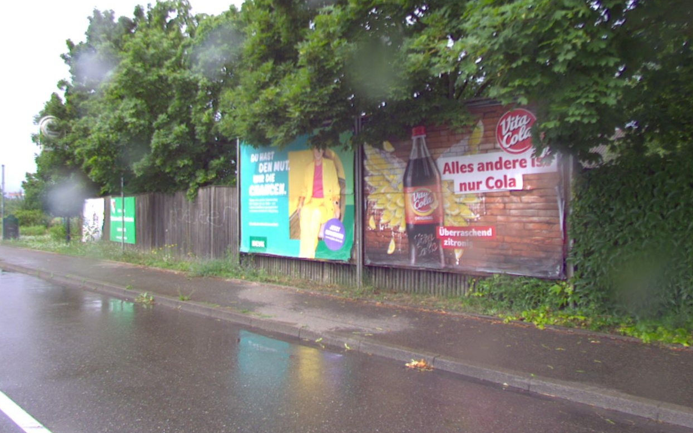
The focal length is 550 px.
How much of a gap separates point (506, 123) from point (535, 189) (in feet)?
3.37

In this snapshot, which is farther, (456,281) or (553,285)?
(456,281)

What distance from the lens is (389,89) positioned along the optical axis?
8.44 meters

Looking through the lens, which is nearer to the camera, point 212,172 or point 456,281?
point 456,281

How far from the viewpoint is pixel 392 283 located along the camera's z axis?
9663mm

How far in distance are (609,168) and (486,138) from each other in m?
1.76

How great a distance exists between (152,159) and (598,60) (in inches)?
490

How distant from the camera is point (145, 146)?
14.9 metres

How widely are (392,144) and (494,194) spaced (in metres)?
2.03

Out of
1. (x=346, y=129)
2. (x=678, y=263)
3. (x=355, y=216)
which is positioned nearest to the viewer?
(x=678, y=263)

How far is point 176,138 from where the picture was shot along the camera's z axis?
45.9 feet

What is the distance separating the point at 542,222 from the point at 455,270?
1.60 metres

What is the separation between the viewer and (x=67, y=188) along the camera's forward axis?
73.1 feet

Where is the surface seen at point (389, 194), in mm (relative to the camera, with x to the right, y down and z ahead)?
(731, -362, 9473)

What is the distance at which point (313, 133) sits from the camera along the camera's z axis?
834cm

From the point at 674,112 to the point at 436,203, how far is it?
3.49m

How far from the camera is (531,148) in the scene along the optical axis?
7.81 metres

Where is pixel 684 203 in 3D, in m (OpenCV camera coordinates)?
(3.89, -0.15, 6.51)

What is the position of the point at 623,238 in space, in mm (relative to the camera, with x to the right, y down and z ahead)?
(3402, 258, 6925)

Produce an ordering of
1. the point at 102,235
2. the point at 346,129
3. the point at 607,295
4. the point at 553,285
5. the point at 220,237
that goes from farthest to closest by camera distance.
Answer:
the point at 102,235, the point at 220,237, the point at 346,129, the point at 553,285, the point at 607,295

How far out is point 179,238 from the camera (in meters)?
15.0

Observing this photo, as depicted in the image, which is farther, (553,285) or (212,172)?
(212,172)

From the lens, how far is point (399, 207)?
938cm
